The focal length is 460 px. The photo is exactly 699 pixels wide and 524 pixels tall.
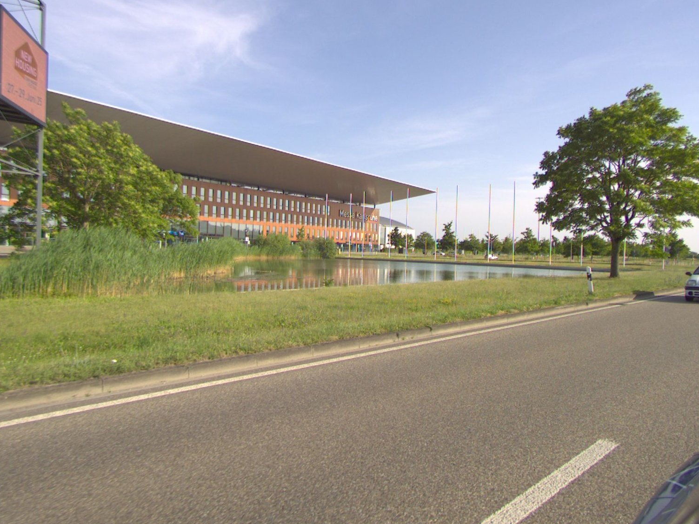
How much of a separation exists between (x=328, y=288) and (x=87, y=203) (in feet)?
80.4

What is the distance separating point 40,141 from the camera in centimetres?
2767

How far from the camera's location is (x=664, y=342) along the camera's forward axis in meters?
8.53

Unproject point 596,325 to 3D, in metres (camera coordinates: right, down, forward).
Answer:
(5.21, 1.30, 10.32)

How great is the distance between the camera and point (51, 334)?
8.46 m

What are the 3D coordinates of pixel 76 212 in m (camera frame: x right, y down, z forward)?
(-20.03, -3.46, 32.29)

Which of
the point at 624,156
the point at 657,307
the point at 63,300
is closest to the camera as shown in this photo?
the point at 63,300

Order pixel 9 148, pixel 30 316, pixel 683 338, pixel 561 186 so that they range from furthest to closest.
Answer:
pixel 561 186, pixel 9 148, pixel 30 316, pixel 683 338

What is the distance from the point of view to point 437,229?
79.9 meters

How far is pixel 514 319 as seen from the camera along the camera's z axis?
1117 centimetres

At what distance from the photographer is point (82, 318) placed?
10431mm

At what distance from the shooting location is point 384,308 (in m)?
14.2

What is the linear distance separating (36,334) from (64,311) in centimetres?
275

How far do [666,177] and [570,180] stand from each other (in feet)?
17.9

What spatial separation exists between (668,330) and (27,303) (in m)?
15.2

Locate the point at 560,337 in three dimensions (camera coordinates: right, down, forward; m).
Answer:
(3.79, 1.31, 8.77)

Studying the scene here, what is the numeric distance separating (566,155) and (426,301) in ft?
88.0

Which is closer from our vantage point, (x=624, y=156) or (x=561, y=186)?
(x=624, y=156)

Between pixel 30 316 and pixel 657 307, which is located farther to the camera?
pixel 657 307

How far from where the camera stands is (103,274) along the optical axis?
14.5 metres

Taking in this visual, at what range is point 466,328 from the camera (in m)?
9.54

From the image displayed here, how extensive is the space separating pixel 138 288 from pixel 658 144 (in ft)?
105

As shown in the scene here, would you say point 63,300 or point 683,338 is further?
point 63,300
